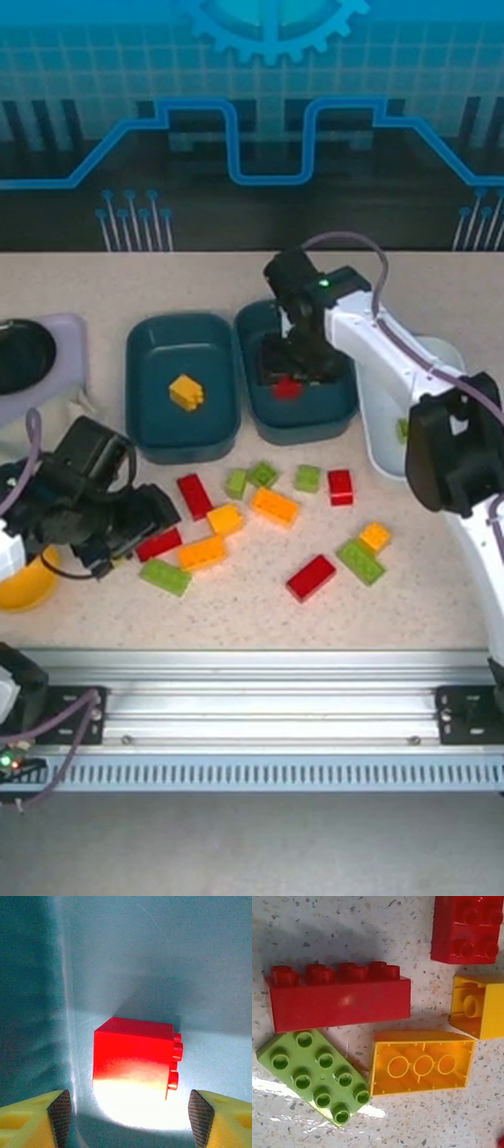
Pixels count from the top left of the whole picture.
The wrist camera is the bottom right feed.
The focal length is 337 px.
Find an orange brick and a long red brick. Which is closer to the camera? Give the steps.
Orange brick: at (422, 1063), depth: about 19.2 cm
Long red brick: at (337, 996), depth: about 14.6 cm
Comparison: 14.6 < 19.2
Closer to the camera: long red brick
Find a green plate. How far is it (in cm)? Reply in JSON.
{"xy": [314, 1075], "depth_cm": 17.7}
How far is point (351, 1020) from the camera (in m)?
0.153
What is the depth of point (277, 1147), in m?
0.196
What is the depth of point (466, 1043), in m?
0.199
